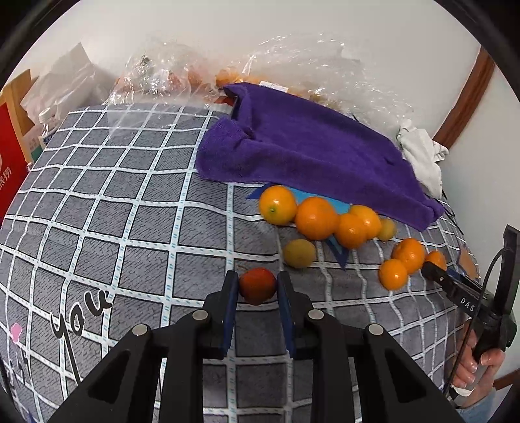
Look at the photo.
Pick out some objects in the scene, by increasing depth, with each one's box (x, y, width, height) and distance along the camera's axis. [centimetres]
- orange fruit: [239, 267, 37, 38]; 11.0 cm
- orange fruit: [378, 259, 30, 32]; 15.7 cm
- orange fruit: [258, 185, 39, 40]; 15.7 cm
- orange fruit: [294, 197, 45, 43]; 16.3 cm
- orange fruit: [392, 238, 34, 36]; 16.5 cm
- orange fruit: [334, 213, 33, 36]; 16.9 cm
- orange fruit: [348, 205, 34, 34]; 18.3 cm
- clear plastic bag: [107, 42, 113, 91]; 22.9 cm
- orange fruit: [168, 71, 15, 20]; 23.4 cm
- orange fruit: [188, 66, 15, 24]; 24.6 cm
- purple towel: [196, 83, 248, 148]; 25.2 cm
- orange fruit: [216, 68, 26, 20]; 31.9 cm
- orange fruit: [243, 75, 23, 10]; 32.0 cm
- clear plastic bag: [216, 34, 197, 105]; 33.1 cm

